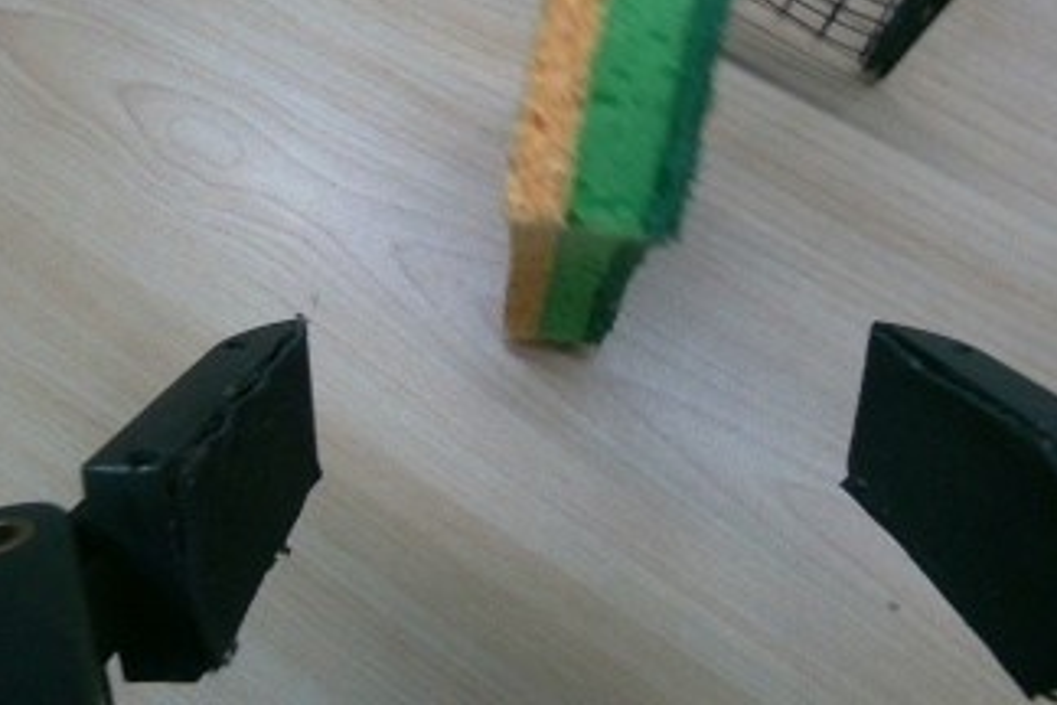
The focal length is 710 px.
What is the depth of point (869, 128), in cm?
20.4
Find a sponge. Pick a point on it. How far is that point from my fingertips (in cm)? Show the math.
Where the fingertips would meet: pixel (577, 354), depth ~ 11.2 cm
Sponge: pixel (614, 119), depth ~ 10.0 cm
Forward = object depth - fingertip depth = 10.0 - 11.2 = -1.2 cm
Right of the fingertips ~ 0.4 cm
Down from the fingertips ~ -3.4 cm
Distance = sqrt(forward**2 + right**2 + down**2) = sqrt((-1.2)**2 + 0.4**2 + (-3.4)**2) = 3.6 cm
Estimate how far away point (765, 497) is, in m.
0.180
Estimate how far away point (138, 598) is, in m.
0.066
